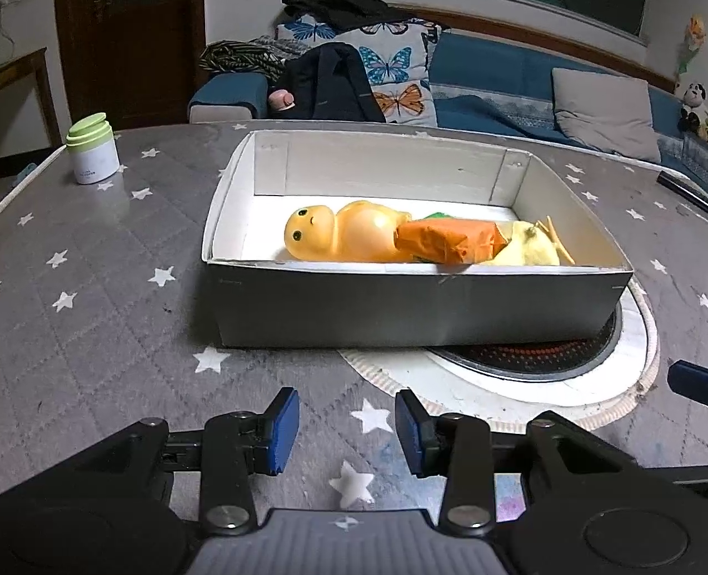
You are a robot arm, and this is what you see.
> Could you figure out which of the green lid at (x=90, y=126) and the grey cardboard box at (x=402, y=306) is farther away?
the green lid
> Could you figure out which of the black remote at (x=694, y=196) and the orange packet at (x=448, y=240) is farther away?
the black remote
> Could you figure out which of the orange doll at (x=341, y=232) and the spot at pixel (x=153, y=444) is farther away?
the orange doll at (x=341, y=232)
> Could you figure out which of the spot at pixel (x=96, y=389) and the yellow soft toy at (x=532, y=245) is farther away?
the yellow soft toy at (x=532, y=245)
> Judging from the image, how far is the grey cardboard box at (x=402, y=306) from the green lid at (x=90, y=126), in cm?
~42.2 centimeters
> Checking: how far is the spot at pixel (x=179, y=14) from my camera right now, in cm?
~161.9 centimeters
